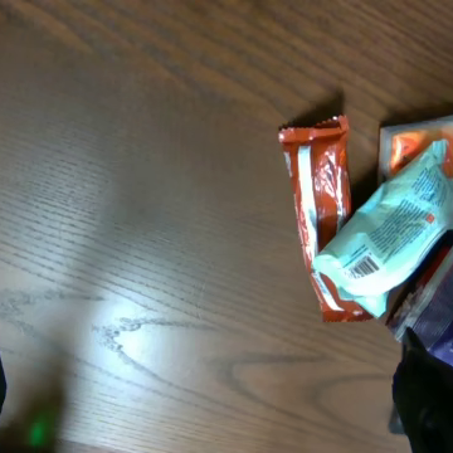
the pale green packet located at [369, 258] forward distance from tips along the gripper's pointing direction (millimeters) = 181
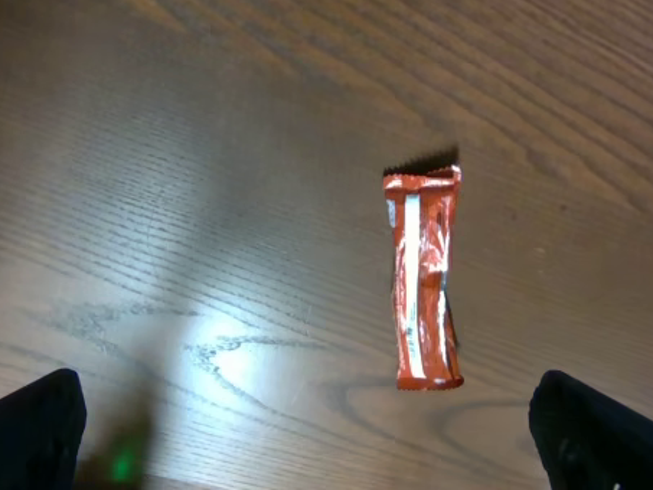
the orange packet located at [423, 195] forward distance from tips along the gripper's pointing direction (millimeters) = 223
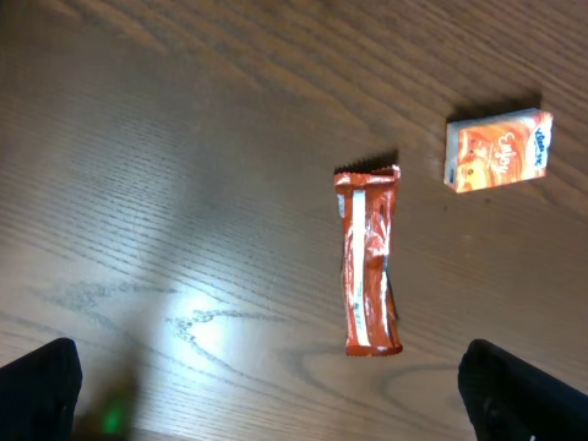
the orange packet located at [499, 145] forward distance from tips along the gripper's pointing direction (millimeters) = 221
